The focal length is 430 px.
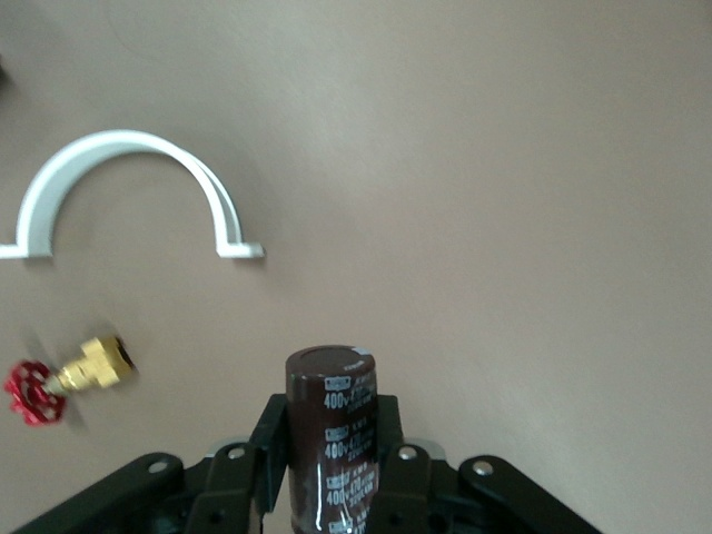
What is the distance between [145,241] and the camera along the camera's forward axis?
33.6cm

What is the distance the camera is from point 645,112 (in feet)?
1.016

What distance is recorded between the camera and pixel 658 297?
31.4 cm

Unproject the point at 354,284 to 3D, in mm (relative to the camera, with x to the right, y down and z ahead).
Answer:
(-4, 9, 327)

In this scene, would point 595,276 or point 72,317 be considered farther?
point 72,317

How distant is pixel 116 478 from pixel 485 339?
26.7cm

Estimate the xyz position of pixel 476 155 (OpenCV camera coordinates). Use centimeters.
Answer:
(8.7, -8.6, 31.8)

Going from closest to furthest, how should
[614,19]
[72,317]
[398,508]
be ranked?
[398,508] → [614,19] → [72,317]

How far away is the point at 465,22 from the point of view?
315mm

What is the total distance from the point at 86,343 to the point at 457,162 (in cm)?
32.3

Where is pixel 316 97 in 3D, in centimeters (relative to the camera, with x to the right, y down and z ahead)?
(-3.2, -13.1, 32.4)

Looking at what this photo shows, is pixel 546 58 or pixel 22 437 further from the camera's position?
pixel 22 437

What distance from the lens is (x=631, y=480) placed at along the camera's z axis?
1.051 ft

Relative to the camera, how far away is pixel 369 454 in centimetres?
14.3

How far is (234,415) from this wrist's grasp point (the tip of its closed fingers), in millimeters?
201

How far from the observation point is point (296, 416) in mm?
139

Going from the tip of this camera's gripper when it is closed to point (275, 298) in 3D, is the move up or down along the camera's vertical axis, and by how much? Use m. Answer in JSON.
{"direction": "up", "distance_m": 0.042}

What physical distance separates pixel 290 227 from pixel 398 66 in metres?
0.145

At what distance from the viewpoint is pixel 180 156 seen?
30.7 cm

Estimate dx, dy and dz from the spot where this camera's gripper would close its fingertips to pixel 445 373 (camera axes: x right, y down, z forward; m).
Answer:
(0.075, 0.015, 0.162)

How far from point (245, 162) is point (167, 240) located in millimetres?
86

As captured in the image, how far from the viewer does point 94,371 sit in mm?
316

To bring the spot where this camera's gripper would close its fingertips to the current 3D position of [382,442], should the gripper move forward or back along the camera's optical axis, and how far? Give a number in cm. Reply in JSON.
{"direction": "back", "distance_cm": 3.7}

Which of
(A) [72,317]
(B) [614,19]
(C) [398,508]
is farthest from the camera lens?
(A) [72,317]

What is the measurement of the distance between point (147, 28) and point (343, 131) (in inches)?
6.79

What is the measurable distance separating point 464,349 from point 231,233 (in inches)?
7.64

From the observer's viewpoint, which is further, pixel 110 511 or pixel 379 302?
pixel 379 302
